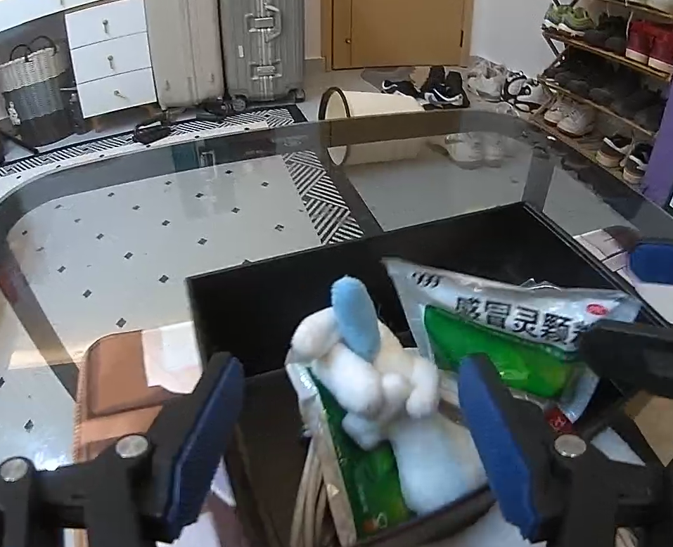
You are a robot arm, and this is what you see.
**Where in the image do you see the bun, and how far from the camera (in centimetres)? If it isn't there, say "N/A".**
N/A

**I need to know which of pixel (266,1) and pixel (407,230) is farther from the camera. Tell me briefly.**
Pixel (266,1) is further away.

